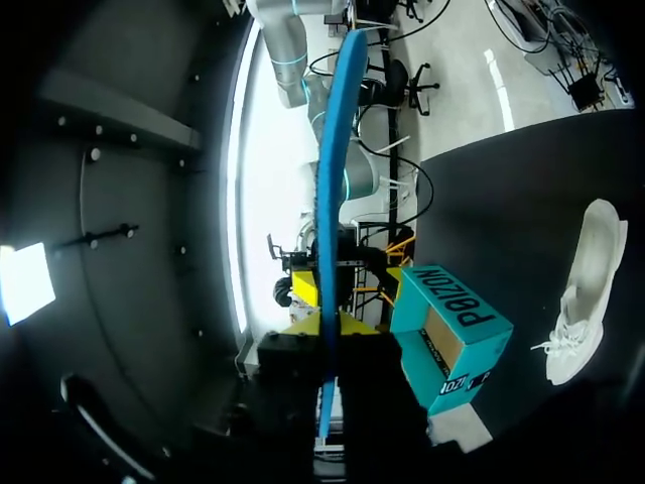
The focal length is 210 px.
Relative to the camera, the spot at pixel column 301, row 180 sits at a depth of 0.41 m.
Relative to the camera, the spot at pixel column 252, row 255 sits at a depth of 3.35 m.
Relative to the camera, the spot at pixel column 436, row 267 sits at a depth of 0.66 m.
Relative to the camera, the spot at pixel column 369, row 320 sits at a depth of 3.53 m.
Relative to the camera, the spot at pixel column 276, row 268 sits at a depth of 3.37 m.
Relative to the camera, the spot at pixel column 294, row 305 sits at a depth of 3.47 m.
